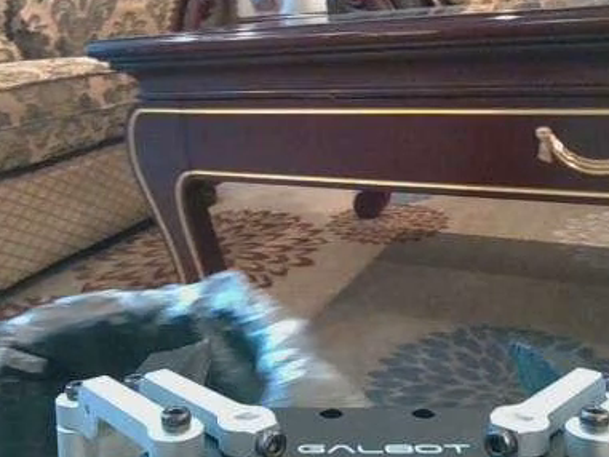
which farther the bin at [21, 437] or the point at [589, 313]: the point at [589, 313]
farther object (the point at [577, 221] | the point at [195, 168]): the point at [577, 221]
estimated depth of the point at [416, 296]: 1.177m
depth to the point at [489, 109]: 0.687m
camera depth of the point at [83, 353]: 0.437m
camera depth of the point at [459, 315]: 1.086m
